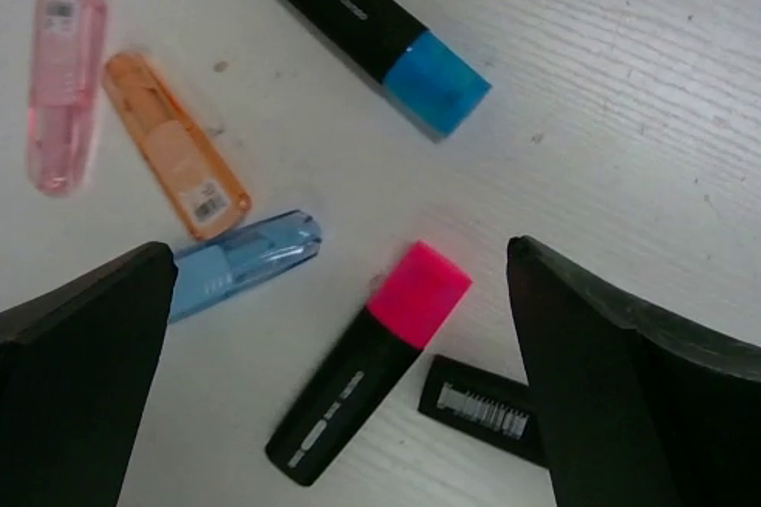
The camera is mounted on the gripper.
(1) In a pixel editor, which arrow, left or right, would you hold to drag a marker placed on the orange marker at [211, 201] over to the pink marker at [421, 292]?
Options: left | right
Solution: right
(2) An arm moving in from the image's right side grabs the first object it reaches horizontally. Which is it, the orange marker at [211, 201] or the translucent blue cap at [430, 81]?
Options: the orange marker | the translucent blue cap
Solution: the translucent blue cap
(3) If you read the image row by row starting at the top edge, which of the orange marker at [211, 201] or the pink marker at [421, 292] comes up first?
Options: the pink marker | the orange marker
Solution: the orange marker
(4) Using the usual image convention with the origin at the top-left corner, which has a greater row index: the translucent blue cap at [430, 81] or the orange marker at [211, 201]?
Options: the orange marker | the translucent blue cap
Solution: the orange marker
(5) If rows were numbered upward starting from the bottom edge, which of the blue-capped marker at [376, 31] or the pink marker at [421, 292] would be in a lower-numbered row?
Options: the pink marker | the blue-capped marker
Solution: the pink marker
